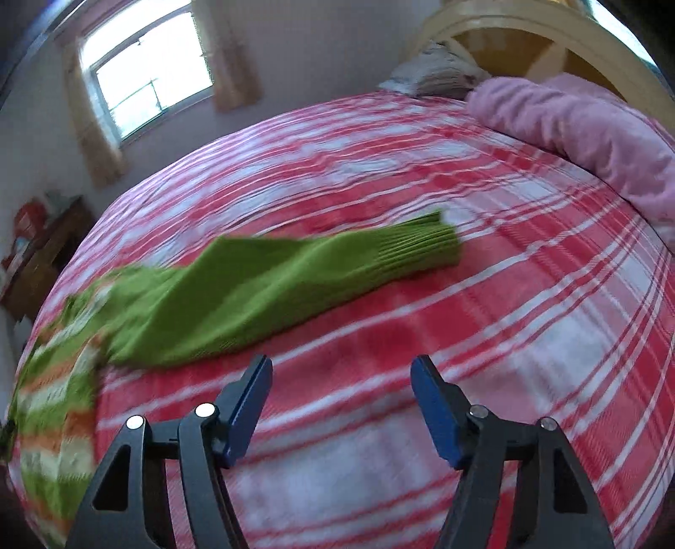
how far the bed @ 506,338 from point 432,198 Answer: Looks like 6.7 in.
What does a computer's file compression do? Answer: It encodes data more compactly so that a file takes up less storage space.
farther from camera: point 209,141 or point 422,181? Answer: The farther one is point 209,141.
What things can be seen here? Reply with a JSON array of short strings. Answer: ["bed", "checked bedspread", "green garment with striped part", "pillow", "pink bedding", "headboard", "window", "curtains", "wooden furniture", "gripper fingers"]
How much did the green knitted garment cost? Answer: Can't tell from the photo.
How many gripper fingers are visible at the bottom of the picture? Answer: There are two gripper fingers visible.
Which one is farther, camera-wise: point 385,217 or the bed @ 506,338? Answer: Farther: point 385,217
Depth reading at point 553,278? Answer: Close to 5.7 in.
